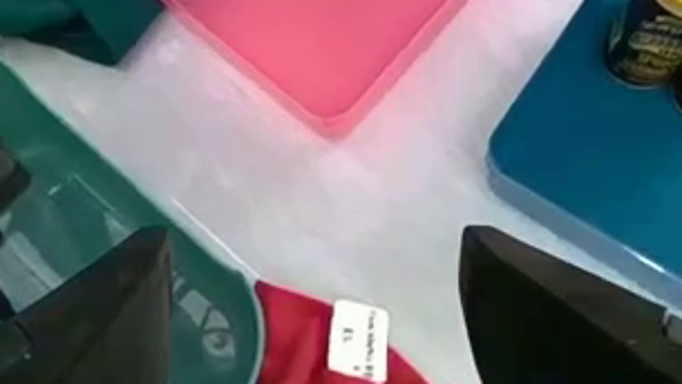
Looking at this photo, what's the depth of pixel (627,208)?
approximately 48.1 cm
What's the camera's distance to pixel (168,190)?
approximately 49.7 cm
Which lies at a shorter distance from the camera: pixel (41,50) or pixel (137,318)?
pixel (137,318)
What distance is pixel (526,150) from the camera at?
approximately 49.0 cm
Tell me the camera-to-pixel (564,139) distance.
approximately 49.2 cm
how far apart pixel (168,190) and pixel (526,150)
approximately 24.1 cm
